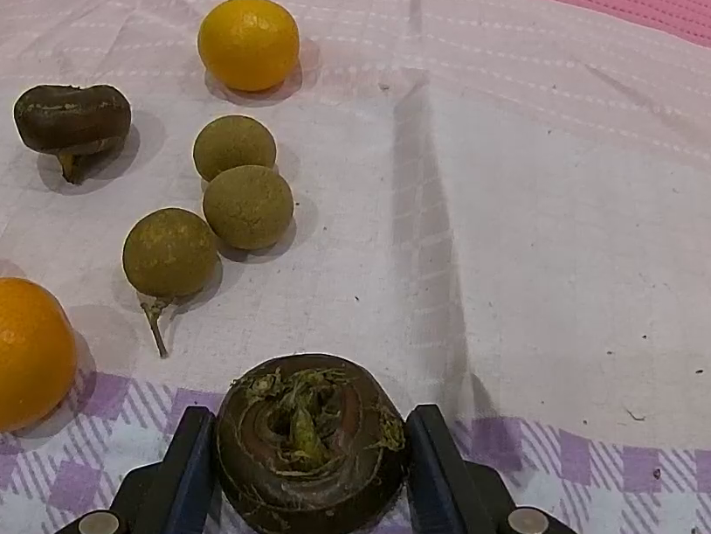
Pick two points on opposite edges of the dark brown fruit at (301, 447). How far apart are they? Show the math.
Actual size ≈ 3.9 cm
Edge pixels: (217, 459), (404, 434)
Size in the image = √((404 − 217)² + (459 − 434)²) = 189 px
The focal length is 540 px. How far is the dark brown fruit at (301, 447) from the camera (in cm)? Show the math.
Depth = focal length × actual size / size in the image = 540 × 3.9 / 189 = 11.1 cm
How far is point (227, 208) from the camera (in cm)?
14.3
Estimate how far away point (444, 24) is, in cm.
22.1
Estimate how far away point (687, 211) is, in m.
0.165
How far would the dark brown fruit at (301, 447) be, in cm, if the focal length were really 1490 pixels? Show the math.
Depth = focal length × actual size / size in the image = 1490 × 3.9 / 189 = 30.7 cm
